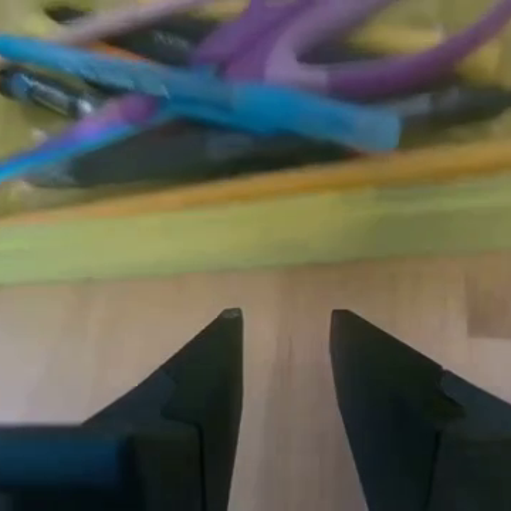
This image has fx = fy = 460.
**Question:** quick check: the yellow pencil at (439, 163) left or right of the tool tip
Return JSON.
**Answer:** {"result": "right"}

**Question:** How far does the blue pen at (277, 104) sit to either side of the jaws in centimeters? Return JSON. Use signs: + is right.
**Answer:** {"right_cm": -0.3}

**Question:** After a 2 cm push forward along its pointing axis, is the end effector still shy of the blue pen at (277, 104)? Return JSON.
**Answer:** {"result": true}

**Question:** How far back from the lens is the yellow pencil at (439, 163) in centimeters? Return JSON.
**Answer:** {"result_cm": 10.2}

